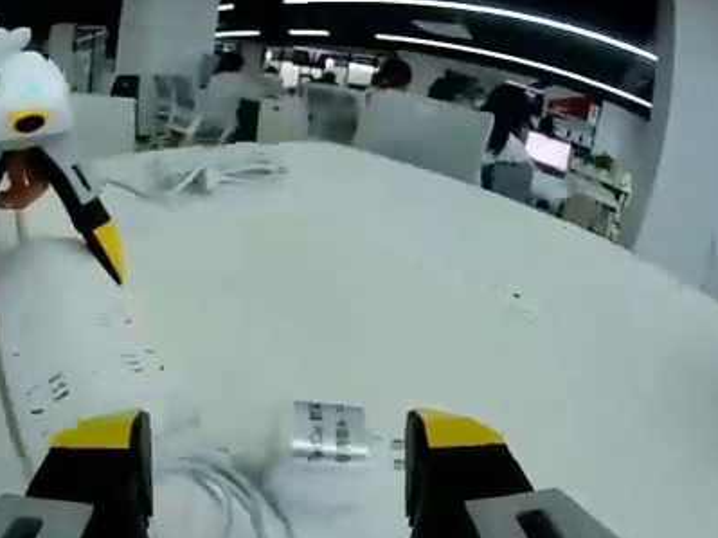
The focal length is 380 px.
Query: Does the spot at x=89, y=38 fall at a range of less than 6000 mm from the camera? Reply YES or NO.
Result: YES
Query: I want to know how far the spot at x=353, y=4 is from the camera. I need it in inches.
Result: 165 in
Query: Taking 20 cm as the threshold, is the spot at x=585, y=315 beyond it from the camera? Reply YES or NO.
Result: YES
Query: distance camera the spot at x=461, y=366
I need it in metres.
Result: 0.26 m
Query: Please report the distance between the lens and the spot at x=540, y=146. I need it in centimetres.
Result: 229 cm
